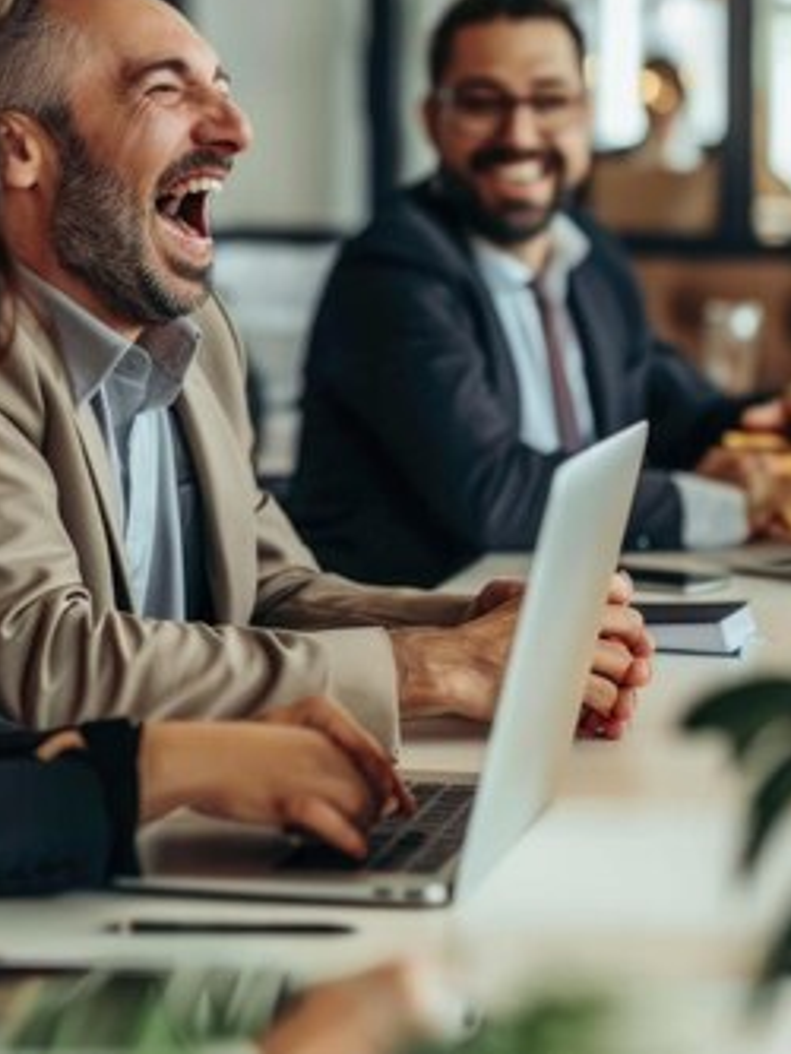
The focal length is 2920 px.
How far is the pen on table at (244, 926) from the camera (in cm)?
170.9
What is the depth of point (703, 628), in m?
2.699
